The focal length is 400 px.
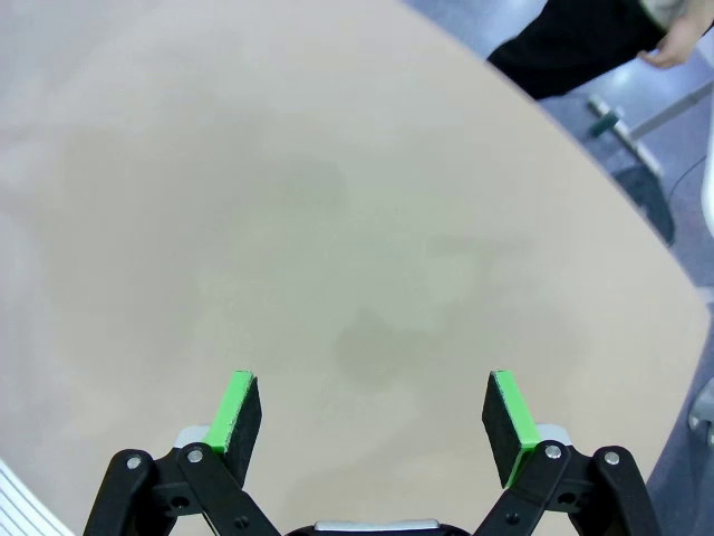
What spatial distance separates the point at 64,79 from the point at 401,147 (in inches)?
13.52

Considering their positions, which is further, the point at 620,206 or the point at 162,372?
the point at 620,206

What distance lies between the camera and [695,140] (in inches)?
64.72

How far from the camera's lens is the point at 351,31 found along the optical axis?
0.345 m

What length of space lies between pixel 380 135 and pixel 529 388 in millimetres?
253

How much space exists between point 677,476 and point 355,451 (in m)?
2.012

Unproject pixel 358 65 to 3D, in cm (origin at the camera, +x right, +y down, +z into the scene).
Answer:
(0.0, -19.4, 34.0)

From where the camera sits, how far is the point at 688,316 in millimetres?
371

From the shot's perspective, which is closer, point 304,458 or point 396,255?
point 304,458

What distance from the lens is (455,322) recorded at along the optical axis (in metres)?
0.319

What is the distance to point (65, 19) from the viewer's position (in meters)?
0.300

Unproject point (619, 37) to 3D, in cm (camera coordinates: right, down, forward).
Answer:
(51.2, -46.6, 57.3)

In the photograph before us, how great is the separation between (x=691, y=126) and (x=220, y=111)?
8.401 feet

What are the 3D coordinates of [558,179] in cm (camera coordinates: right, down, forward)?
(19.7, -9.5, 35.9)

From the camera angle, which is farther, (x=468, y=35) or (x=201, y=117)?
(x=468, y=35)

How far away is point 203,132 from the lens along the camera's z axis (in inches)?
12.12

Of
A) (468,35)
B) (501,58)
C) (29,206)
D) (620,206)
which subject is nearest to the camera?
(29,206)

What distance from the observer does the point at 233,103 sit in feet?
1.034

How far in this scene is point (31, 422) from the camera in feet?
0.818

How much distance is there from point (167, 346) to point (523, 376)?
292 mm

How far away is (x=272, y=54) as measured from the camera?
0.328m

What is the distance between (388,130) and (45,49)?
0.389 meters

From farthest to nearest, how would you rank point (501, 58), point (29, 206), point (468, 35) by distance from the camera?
point (468, 35) > point (501, 58) > point (29, 206)
